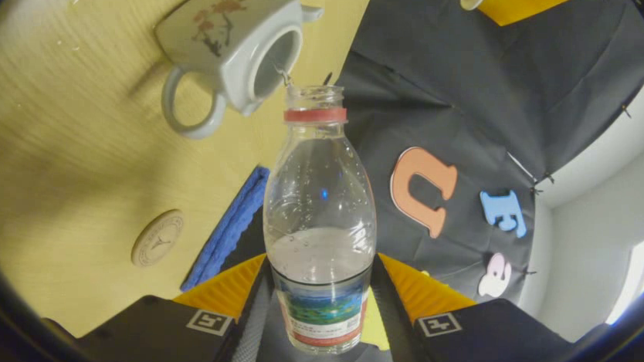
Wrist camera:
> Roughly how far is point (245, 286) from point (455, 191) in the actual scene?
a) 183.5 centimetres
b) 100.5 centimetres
b)
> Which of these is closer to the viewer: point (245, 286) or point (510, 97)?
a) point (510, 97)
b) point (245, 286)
b)
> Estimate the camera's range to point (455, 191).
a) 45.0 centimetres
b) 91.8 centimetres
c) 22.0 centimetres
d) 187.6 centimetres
b)
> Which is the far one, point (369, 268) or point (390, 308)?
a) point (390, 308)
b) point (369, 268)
b)
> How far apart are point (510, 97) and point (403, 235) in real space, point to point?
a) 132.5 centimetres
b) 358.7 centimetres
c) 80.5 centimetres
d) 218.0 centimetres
c)
